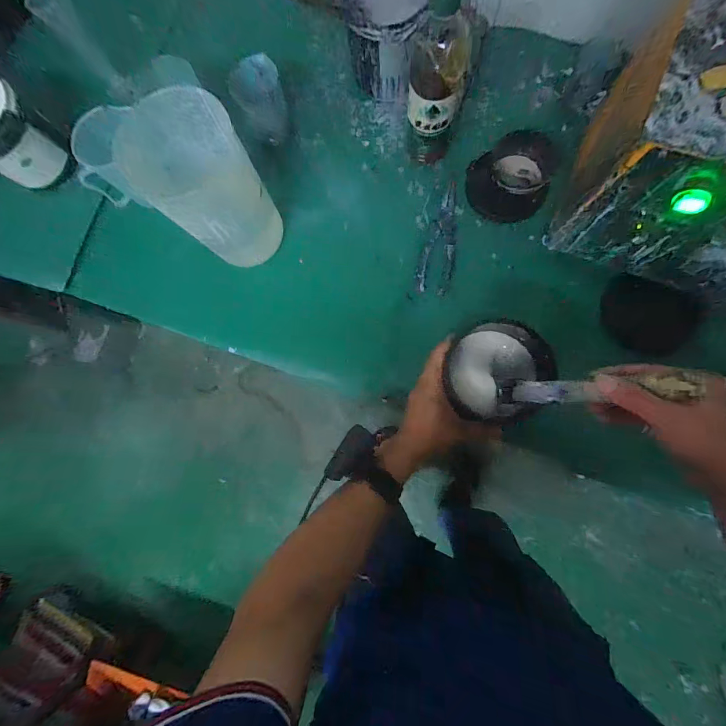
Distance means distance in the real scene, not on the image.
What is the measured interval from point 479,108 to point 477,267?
279 millimetres

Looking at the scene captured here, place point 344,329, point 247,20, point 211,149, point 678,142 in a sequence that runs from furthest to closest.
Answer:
point 247,20 > point 344,329 > point 211,149 > point 678,142

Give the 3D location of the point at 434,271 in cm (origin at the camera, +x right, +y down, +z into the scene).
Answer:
(10.8, -13.8, 52.2)

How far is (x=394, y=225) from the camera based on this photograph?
53.6cm

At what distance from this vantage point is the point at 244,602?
0.318 meters

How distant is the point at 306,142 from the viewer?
0.562m

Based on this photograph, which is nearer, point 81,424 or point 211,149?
point 81,424

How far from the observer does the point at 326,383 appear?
51.4cm

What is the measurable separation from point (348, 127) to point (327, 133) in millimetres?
36

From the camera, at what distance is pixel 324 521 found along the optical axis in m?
0.381

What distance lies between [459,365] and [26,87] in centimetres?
96.4

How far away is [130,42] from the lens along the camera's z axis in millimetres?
583

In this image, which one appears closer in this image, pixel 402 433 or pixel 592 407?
pixel 592 407

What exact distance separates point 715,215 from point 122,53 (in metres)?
0.888

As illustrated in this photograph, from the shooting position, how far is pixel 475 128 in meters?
0.564

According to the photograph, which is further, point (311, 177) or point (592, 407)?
point (311, 177)

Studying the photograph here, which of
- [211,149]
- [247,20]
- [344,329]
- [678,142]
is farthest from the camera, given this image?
[247,20]

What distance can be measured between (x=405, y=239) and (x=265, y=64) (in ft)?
1.044

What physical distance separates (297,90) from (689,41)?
0.512m

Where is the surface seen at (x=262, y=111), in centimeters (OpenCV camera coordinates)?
(-15.2, -38.3, 52.7)

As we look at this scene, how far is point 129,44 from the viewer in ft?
1.916

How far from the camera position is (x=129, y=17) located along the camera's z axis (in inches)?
22.67

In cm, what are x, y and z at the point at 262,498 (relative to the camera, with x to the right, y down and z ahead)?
(-13.7, 18.7, 47.5)
